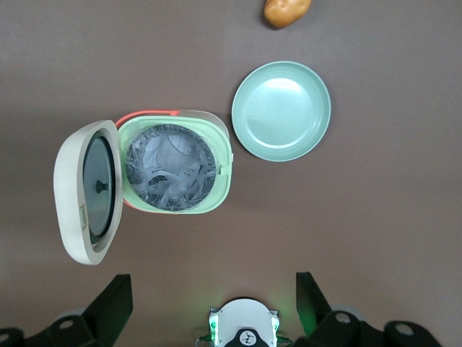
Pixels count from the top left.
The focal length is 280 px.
Prompt: How far do the fingertips need to slide left or right to match up with the dark pot at (170, 168)? Measure in cm.
Response: 9.4 cm to the left

Prompt: Along the line the hand is pointing, how far ahead of the fingertips does the button at (224, 168) lie? Measure in cm.
Response: 29.7 cm

Prompt: In the gripper's own coordinates, how far up or down is the dark pot at (170, 168) from its approach axis? Measure in cm.
Response: 2.5 cm up

Prompt: Determine the axial distance between the fingertips and the dark pot at (170, 168). Measure in cm.
Response: 29.7 cm

Prompt: Does the hand's line of travel pass the button at (224, 168) at a distance of 1.4 cm or less?
Response: No

